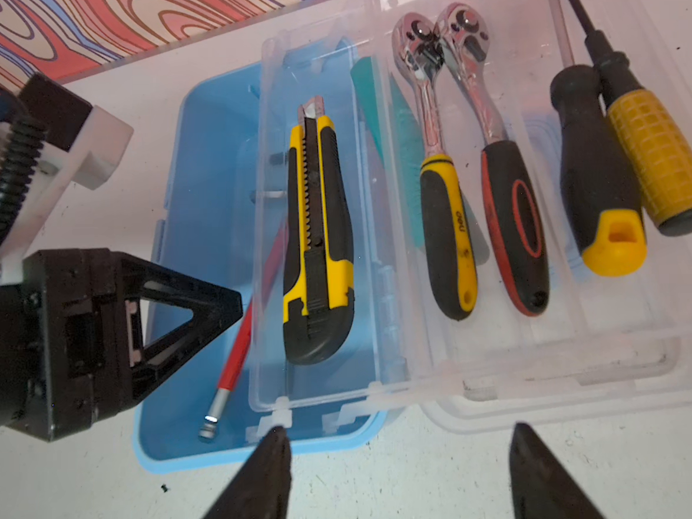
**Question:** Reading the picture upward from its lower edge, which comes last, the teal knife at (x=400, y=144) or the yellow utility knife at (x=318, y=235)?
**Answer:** the teal knife

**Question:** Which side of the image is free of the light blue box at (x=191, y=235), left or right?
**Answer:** right

